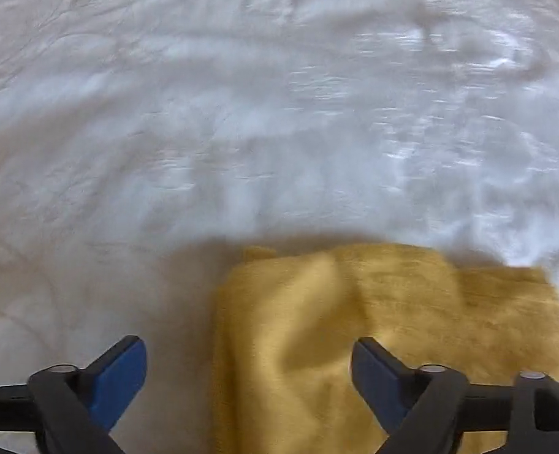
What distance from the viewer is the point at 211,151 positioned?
24.0 cm

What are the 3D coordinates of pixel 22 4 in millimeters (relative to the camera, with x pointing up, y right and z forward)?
(169, -188, 271)

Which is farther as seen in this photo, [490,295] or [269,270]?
[490,295]

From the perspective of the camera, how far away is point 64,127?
0.223 meters

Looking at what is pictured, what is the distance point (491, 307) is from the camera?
23.3cm

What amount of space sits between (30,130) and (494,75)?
391mm

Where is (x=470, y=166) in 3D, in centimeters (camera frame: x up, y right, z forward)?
(4.3, 13.4, 29.9)

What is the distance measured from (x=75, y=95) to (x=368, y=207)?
17.9 cm

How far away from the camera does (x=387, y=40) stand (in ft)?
1.176

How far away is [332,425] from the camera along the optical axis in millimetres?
182

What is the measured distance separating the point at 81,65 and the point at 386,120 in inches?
7.91

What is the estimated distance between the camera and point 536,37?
1.641 feet

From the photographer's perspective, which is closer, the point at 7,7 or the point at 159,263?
the point at 159,263

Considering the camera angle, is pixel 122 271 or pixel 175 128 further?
pixel 175 128

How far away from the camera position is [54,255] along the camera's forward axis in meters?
0.184

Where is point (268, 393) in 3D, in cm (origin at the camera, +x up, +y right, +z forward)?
(-6.9, -0.4, 18.1)

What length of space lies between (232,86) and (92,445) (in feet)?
0.786

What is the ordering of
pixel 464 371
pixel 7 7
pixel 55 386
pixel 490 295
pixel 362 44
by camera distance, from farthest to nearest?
1. pixel 362 44
2. pixel 7 7
3. pixel 490 295
4. pixel 464 371
5. pixel 55 386

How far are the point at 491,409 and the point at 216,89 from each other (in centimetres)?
23.4

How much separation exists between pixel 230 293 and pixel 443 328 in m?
0.112

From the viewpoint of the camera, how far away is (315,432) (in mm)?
178

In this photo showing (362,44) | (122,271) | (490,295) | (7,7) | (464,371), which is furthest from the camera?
(362,44)

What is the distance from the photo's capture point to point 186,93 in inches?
10.13
